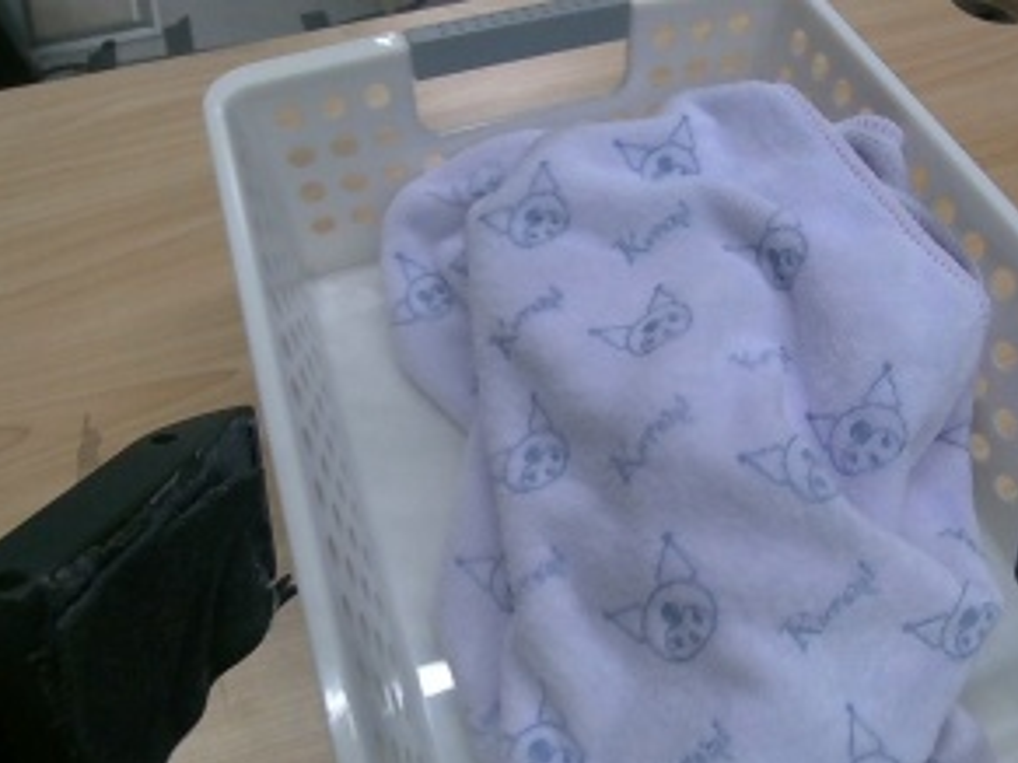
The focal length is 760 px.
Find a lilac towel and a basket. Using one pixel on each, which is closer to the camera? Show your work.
Lilac towel: at (694, 327), depth ≈ 20.8 cm
Basket: at (323, 138), depth ≈ 25.6 cm
Comparison: 20.8 < 25.6
Closer: lilac towel
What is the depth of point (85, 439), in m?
0.261
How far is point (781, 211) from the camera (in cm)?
22.6
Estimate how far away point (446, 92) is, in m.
0.345
